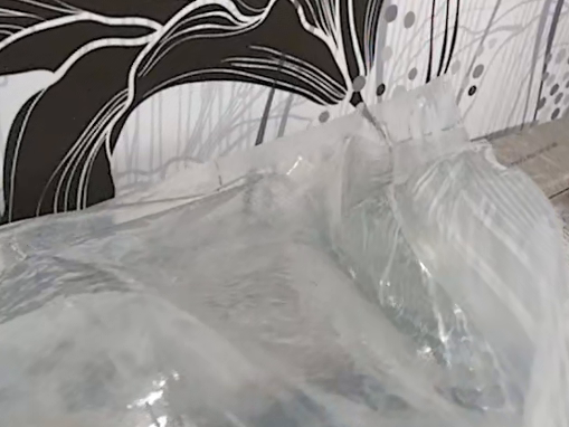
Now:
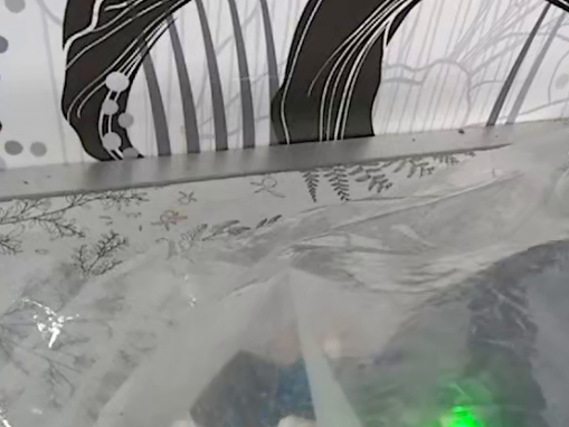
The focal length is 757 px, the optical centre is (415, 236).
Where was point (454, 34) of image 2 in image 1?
[182, 131]
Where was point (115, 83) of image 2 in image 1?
out of view
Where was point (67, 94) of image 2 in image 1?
out of view
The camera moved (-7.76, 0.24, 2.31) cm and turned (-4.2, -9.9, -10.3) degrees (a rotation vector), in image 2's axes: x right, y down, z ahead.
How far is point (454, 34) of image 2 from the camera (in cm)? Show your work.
Match in image 1: (182, 131)
Lens distortion: small, but non-square pixels can throw off triangulation
Estimated depth ≈ 50.4 cm
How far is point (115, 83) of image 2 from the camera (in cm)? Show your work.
Match in image 1: out of view, so can't triangulate
Estimated depth ≈ 43.6 cm
